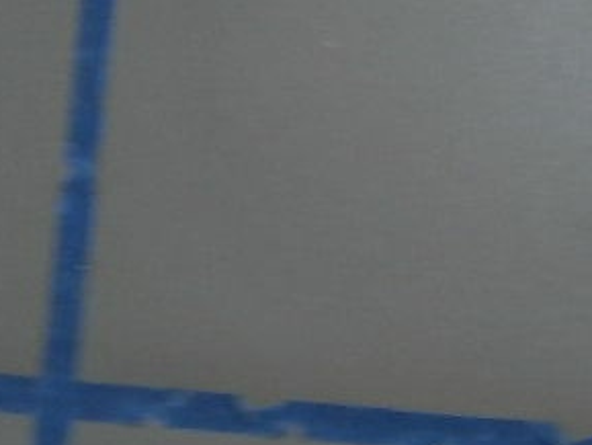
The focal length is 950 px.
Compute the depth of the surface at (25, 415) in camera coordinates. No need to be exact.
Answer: 0.24 meters
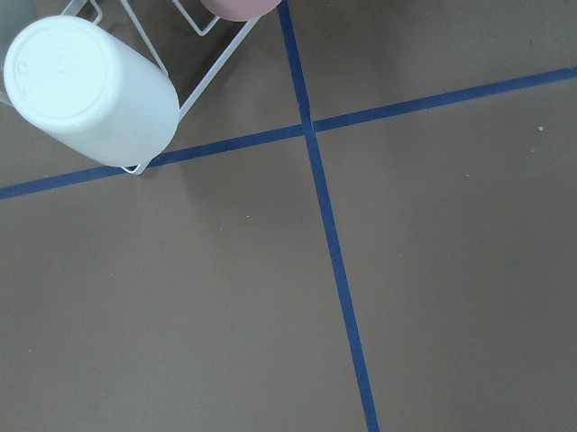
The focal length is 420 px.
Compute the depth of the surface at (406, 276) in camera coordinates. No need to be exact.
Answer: 0.36 meters
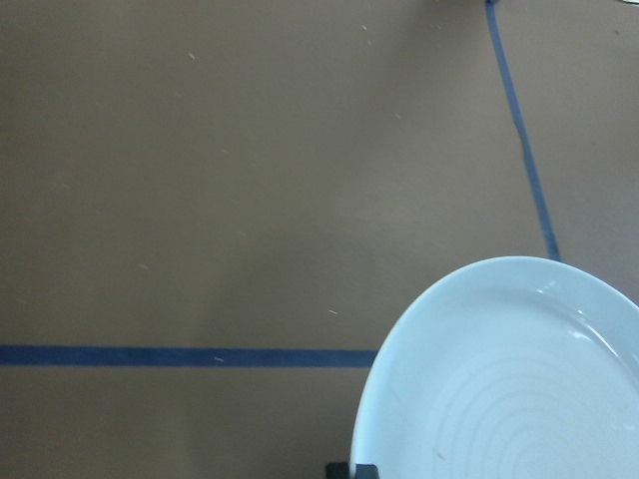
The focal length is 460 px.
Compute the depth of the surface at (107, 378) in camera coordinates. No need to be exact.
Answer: 0.23 meters
